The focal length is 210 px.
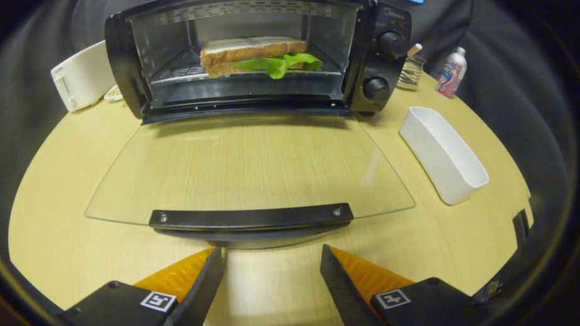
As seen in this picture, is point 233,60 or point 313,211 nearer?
point 313,211

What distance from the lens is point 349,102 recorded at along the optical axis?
0.242 metres

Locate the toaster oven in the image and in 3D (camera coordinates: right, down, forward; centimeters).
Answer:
[247, 55], at (-4.0, -12.2, 17.4)

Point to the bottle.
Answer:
(453, 71)

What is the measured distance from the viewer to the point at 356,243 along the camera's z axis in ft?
0.522

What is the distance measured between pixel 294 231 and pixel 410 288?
88 millimetres

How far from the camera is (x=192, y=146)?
21.4 cm

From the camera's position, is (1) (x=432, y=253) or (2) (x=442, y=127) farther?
(2) (x=442, y=127)

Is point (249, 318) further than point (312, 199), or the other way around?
point (312, 199)

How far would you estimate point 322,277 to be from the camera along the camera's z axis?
0.132 metres

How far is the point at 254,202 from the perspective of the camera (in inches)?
6.94

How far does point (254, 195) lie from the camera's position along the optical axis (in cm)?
18.1

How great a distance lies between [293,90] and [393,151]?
0.512 feet

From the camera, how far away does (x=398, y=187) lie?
0.204 metres

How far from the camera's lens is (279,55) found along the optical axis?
18.6 centimetres

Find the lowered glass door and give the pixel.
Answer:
(252,170)

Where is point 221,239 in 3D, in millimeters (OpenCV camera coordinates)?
(-46, 59, 125)

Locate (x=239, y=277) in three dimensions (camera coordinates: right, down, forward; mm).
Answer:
(-37, 100, 130)

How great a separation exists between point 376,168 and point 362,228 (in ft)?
0.279

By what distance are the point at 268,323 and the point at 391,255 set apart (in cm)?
12.2

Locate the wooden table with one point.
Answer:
(76, 199)
